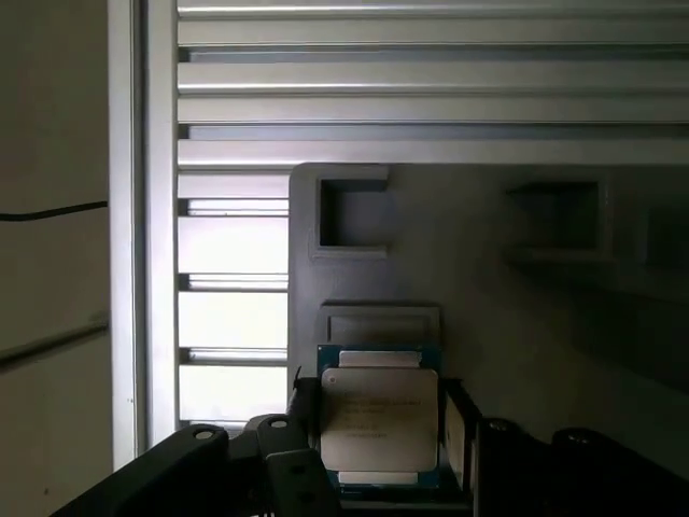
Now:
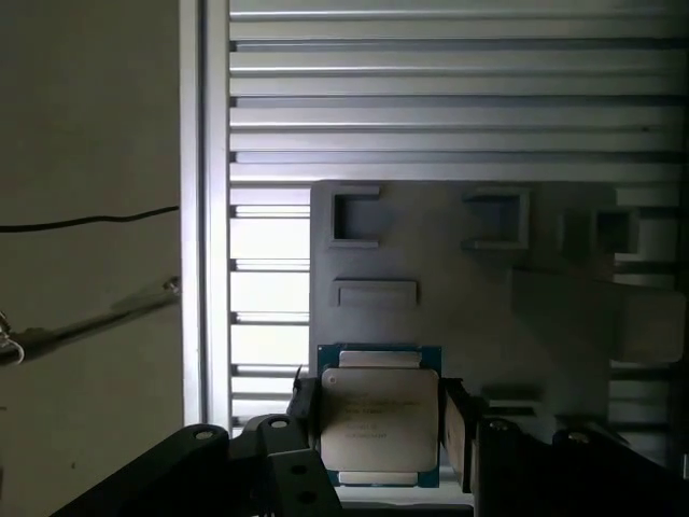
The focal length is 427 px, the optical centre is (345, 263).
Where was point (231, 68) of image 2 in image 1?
[180, 8]
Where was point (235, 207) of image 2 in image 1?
[186, 202]
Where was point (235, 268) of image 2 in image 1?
[186, 287]
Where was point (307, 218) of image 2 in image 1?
[285, 217]
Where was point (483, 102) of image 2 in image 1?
[533, 55]
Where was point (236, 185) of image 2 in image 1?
[187, 171]
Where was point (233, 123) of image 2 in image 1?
[182, 85]
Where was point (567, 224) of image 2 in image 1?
[655, 226]
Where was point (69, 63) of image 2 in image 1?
[48, 54]
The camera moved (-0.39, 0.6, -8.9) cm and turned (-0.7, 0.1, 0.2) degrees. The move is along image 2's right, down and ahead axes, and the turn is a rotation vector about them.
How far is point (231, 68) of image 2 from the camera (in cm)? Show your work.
Same point in image 1: (180, 8)
Lens distortion: small
Without the rotation = (180, 8) rotated by (0.7, -0.1, -0.2) degrees = (177, 1)
Shift in y = 1 − 68 = -67 px
Pixels from centre = 1 − 263 = -262 px
Depth = (focal length × move down − pixels from centre × move ahead) / shift = (427 × 0.6 − (-262) × (-8.9)) / (-67) = (256.2 − 2331.8) / (-67) = -2075.6 / (-67) = 31.0 cm
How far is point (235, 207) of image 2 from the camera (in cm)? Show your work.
Same point in image 1: (186, 202)
Lens distortion: small
Without the rotation = (186, 202) rotated by (0.7, -0.1, -0.2) degrees = (185, 197)
Shift in x = 185 − 235 = -50 px
Pixels from centre = 185 − 345 = -160 px
Depth = (focal length × move right − pixels from centre × move ahead) / shift = (427 × (-0.39) − (-160) × (-8.9)) / (-50) = (-166.53 − 1424) / (-50) = -1590.53 / (-50) = 31.8 cm
